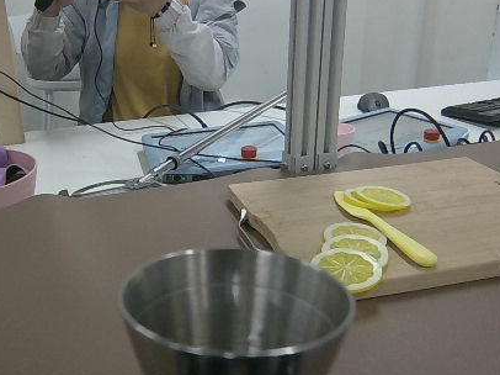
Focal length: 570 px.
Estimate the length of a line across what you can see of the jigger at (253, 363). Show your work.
Real span ≈ 5.0 cm
Edge pixels: (139, 363), (330, 363)
Span in pixels = 330 − 139 = 191 px
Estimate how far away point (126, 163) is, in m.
1.122
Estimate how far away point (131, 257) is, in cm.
56.5
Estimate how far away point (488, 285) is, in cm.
49.9
